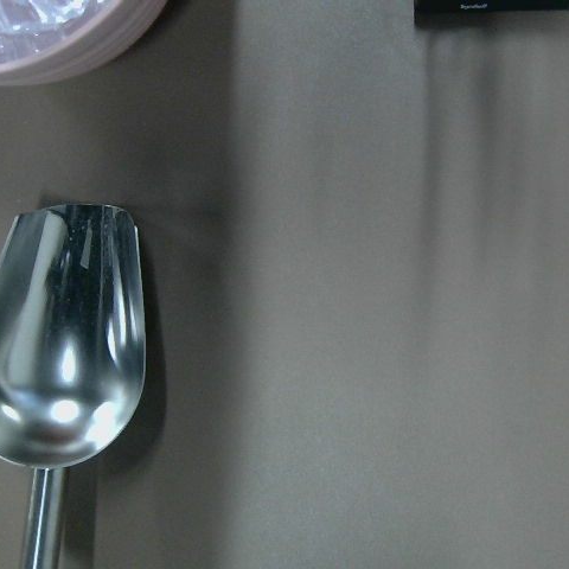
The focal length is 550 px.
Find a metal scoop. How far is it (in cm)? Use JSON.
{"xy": [65, 333], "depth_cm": 30.9}
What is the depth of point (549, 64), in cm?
33.1
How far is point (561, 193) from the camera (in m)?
0.34
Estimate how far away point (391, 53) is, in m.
0.33
